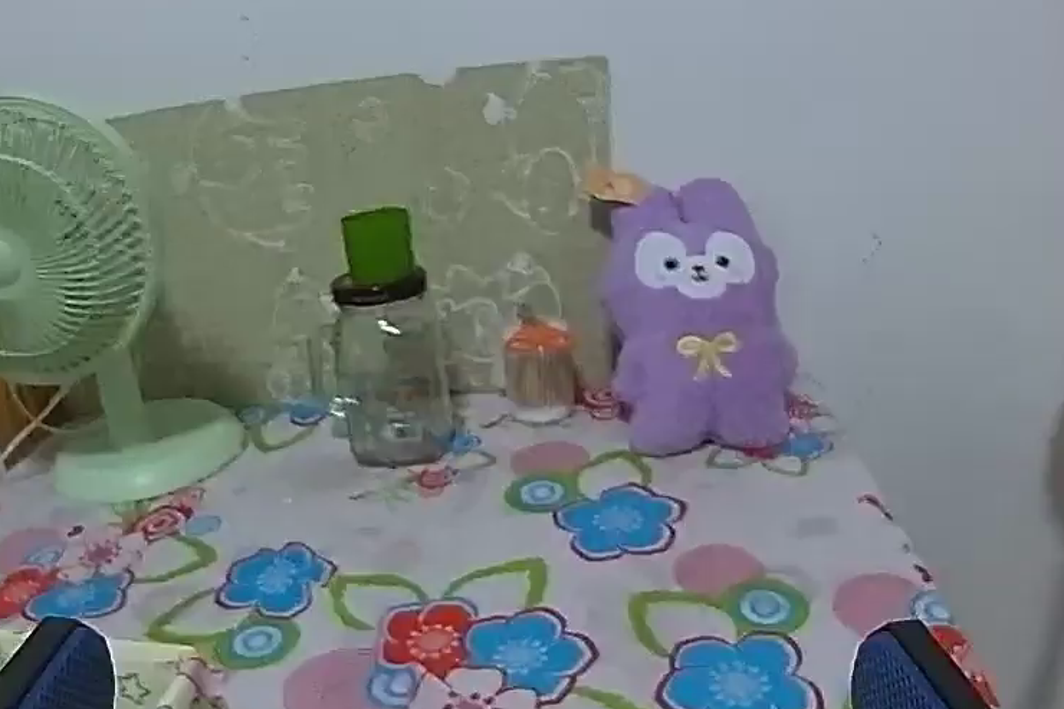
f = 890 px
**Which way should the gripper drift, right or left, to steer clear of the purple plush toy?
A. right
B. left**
B.

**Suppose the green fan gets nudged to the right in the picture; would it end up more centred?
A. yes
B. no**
A.

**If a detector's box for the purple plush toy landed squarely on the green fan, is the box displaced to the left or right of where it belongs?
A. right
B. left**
B.

